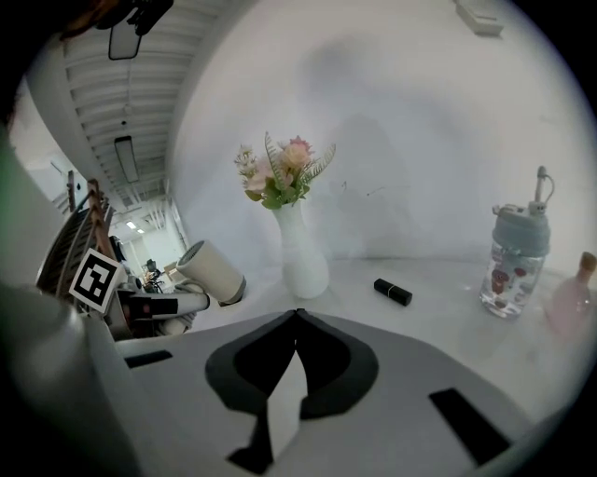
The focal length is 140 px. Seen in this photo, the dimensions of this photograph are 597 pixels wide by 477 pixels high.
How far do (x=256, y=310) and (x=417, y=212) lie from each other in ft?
1.419

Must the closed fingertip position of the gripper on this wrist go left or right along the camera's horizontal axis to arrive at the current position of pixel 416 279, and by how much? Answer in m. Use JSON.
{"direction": "right", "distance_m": 0.246}

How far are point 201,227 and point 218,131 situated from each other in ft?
3.108

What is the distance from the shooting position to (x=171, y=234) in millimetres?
3041

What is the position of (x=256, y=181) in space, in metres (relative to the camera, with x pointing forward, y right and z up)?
(0.203, -0.063, 0.090)

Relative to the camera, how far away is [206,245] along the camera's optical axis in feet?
0.660

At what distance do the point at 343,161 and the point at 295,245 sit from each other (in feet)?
0.824

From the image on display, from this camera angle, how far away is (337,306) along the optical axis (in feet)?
0.807

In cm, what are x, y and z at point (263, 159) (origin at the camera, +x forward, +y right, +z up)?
(23.1, -6.2, 14.5)

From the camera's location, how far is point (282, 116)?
1.188ft

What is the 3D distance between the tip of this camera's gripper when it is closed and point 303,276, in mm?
161

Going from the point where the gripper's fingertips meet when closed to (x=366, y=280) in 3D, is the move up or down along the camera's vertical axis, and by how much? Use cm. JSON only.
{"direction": "down", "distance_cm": 3.7}

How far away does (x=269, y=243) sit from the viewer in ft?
2.085

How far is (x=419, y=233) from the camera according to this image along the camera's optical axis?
27.5 cm

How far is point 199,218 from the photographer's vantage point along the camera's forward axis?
3.905 ft

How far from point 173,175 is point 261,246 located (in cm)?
198.6

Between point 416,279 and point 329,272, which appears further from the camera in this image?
point 329,272

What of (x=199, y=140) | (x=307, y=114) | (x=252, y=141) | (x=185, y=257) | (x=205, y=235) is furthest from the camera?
(x=205, y=235)

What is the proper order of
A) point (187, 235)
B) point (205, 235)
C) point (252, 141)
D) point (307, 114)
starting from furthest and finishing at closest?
point (187, 235) > point (205, 235) > point (252, 141) > point (307, 114)

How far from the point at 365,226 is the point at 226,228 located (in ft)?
2.720

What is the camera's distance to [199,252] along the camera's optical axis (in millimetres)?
185

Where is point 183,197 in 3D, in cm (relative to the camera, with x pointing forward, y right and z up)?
(138.6, -137.6, 50.5)

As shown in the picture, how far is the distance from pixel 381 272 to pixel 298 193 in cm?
25.5

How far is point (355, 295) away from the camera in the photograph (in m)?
0.255

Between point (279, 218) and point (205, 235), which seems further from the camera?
point (205, 235)

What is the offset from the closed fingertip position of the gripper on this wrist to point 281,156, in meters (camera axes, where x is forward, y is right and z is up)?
(0.073, -0.016, 0.171)

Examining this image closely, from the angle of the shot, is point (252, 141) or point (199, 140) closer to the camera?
point (252, 141)
